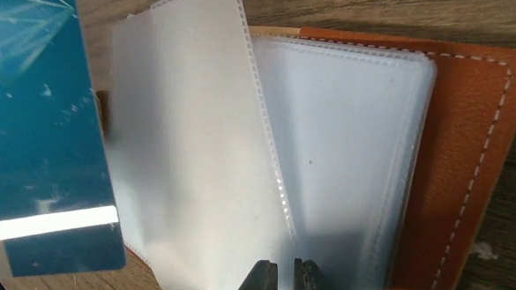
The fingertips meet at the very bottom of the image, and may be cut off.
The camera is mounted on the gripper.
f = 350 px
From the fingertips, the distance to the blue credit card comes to 6.7 centimeters.
